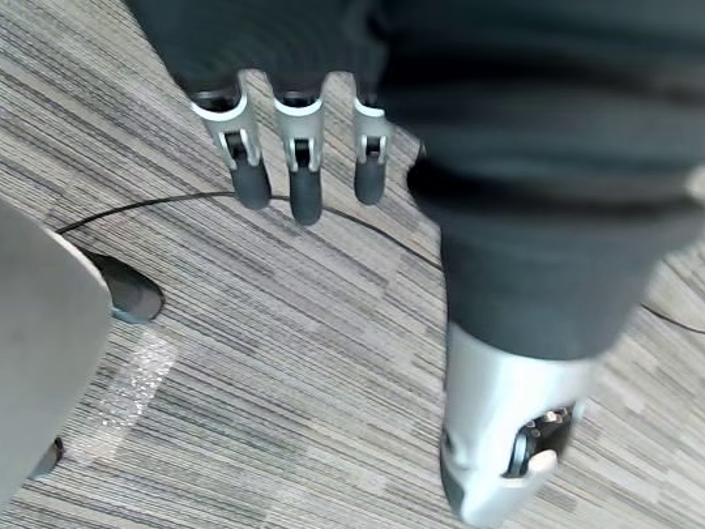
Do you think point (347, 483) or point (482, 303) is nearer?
point (482, 303)

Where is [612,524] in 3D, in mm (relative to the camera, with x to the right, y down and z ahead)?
(598, 597, 899)

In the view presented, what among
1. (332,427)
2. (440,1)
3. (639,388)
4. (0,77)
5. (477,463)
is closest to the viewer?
(440,1)

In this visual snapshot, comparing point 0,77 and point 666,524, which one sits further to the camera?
point 666,524

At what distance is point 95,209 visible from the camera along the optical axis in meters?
0.527

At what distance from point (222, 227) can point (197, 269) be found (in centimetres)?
7.1

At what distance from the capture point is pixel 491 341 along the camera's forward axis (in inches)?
2.68

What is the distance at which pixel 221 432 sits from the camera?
58.6 cm

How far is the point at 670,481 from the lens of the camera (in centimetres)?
97.7

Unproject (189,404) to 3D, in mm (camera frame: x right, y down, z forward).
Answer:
(-237, 204, 571)

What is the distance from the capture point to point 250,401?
0.602 meters

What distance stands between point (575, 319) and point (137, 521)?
68.4 cm

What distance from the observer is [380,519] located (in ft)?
2.234

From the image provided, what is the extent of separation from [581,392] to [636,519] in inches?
47.72

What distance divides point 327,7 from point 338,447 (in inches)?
27.12

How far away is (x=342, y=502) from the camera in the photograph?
65.5cm

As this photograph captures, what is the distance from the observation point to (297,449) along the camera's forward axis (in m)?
0.628

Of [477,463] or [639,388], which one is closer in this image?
[477,463]

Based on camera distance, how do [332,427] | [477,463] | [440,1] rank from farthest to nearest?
1. [332,427]
2. [477,463]
3. [440,1]

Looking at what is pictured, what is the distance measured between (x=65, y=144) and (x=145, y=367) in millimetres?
310

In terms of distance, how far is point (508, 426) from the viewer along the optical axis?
0.244 ft

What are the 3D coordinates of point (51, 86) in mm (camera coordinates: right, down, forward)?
(-381, -224, 510)

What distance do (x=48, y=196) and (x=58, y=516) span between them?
41.9 cm
